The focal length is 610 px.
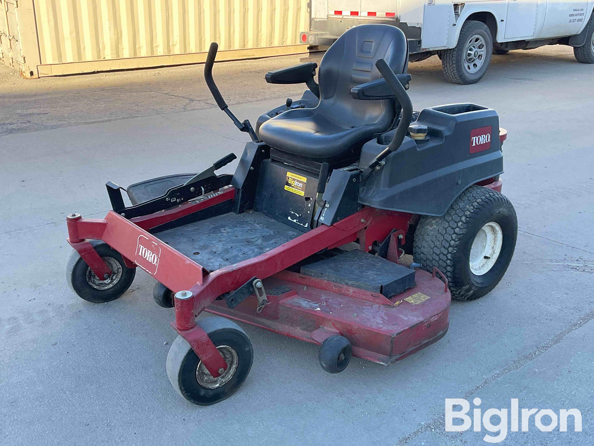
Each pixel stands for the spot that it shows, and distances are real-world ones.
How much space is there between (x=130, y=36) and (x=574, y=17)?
7.09 meters

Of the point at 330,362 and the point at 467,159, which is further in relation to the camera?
the point at 467,159

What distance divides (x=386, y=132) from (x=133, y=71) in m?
7.33

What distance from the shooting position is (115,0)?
9.16 meters

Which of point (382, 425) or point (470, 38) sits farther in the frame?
point (470, 38)

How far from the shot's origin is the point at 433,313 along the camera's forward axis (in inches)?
106

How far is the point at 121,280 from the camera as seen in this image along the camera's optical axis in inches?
130

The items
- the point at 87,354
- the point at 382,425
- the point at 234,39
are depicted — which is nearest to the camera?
the point at 382,425

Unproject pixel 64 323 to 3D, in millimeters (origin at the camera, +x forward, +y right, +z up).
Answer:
(3102, -1192, -516)

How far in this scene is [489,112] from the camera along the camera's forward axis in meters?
3.43

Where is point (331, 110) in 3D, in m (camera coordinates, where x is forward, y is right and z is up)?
(3.69, 0.21, 0.69)

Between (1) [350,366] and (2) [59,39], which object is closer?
(1) [350,366]

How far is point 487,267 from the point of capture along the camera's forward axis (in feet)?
11.2

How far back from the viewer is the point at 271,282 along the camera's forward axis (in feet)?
9.80

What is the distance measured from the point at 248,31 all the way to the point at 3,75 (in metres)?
4.08

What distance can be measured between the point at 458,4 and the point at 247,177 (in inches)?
233

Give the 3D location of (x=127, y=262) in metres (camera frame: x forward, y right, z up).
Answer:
(3.18, -0.89, -0.21)

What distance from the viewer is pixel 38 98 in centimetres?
771

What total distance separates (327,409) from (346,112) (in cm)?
182

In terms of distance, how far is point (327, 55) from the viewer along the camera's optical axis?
3730 millimetres

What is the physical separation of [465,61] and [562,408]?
715 cm

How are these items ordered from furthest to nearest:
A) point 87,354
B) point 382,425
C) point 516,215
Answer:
1. point 516,215
2. point 87,354
3. point 382,425

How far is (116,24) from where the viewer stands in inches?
365
